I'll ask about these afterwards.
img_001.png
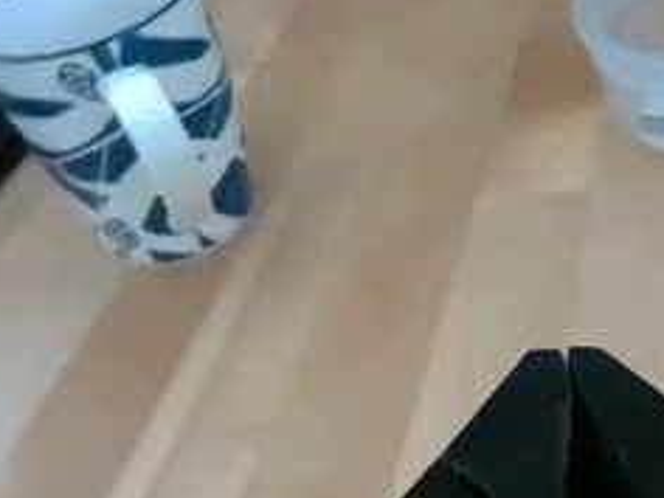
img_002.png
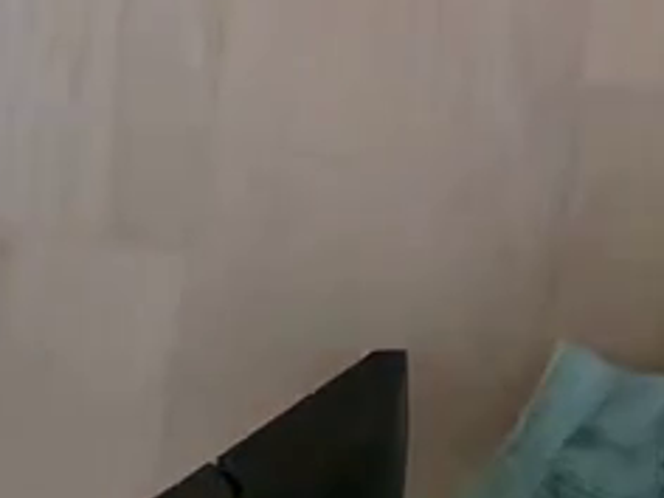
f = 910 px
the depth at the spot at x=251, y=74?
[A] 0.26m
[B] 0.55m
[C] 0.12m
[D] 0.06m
[C]

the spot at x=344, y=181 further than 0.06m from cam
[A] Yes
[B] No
[A]

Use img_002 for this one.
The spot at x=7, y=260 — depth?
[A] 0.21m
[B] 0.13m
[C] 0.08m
[B]

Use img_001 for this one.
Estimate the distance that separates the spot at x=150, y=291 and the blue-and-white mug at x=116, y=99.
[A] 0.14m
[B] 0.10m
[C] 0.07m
[B]

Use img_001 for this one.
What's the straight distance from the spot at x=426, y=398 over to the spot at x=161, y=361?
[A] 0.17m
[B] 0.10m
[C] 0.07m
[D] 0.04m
[B]

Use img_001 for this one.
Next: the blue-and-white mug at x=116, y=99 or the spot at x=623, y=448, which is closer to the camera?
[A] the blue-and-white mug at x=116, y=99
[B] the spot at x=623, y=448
[B]

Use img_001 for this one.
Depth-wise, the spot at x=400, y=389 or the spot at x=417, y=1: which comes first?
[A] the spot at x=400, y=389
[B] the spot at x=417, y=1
[A]

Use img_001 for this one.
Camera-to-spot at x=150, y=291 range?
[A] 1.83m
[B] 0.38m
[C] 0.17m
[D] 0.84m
[B]

